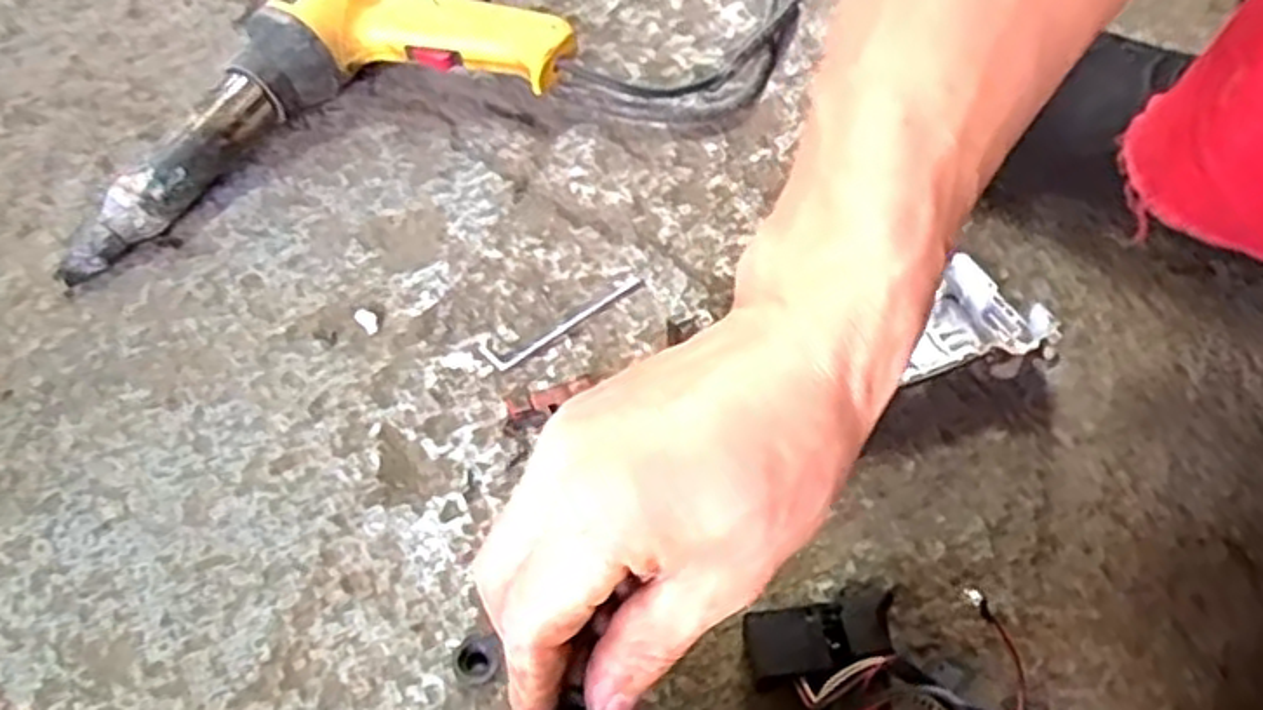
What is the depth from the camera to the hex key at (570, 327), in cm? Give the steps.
Edge pixels: (480, 356), (645, 283)
Physical size parallel to the image plane ≈ 8.9 cm
Apparent size = √((645 − 480)² + (356 − 283)²) = 180 px
Focal length ≈ 990 px
Distance from the camera = focal length × physical size ÷ apparent size = 990 × 8.9 ÷ 180 = 49.0 cm
